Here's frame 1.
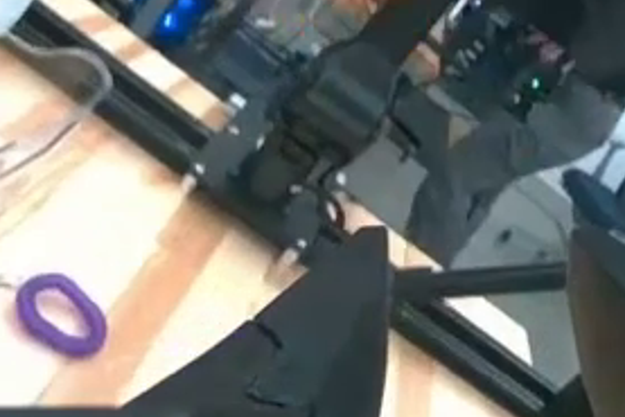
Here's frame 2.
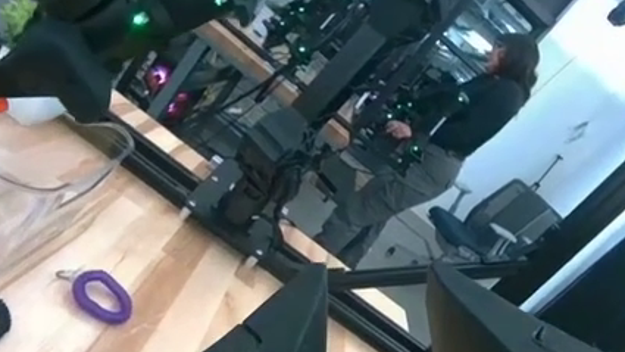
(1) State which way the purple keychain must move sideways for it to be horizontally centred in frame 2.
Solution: right
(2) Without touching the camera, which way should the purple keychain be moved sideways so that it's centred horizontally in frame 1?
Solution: right
